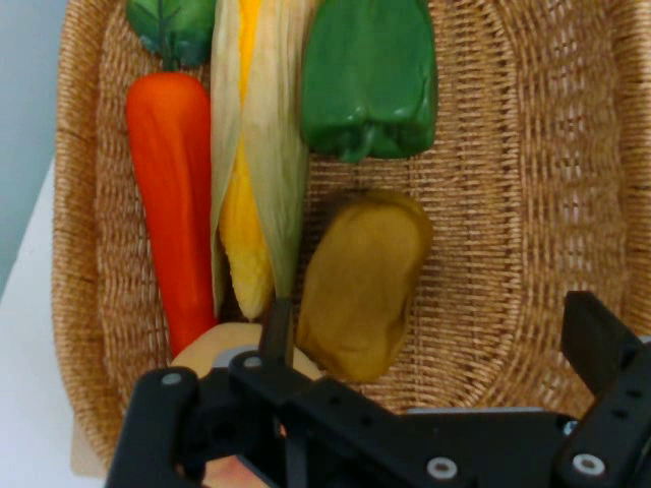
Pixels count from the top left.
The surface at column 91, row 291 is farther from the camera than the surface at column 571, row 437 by 19 centimeters.
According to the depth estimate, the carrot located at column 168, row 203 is 31 centimeters from the camera.
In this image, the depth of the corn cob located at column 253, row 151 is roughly 30 centimeters.
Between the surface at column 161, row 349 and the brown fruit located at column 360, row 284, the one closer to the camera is the brown fruit located at column 360, row 284.
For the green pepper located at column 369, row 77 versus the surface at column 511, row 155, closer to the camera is the green pepper located at column 369, row 77.
